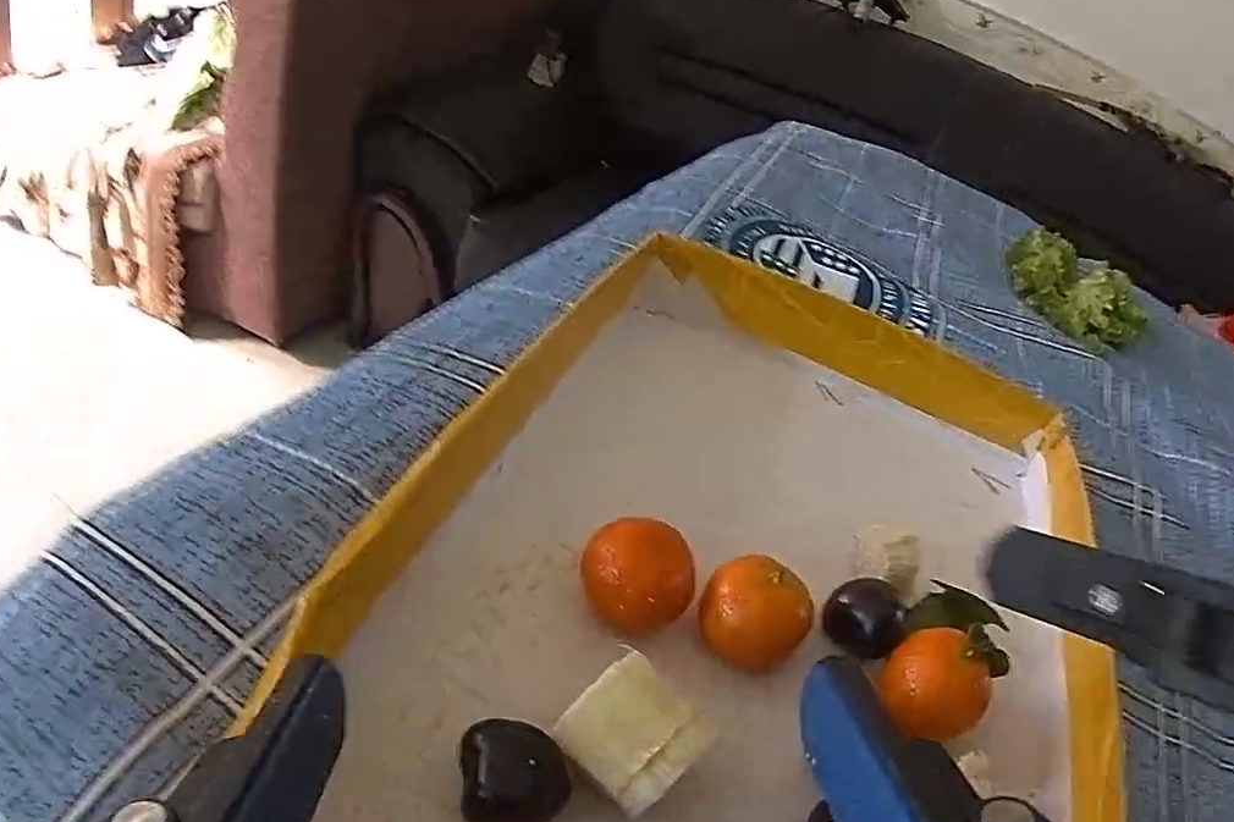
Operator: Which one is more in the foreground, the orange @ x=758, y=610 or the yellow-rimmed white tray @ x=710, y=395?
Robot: The orange.
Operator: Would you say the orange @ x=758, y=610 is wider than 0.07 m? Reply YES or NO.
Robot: NO.
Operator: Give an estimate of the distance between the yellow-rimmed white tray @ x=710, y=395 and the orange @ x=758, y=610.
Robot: Approximately 13.5 cm.
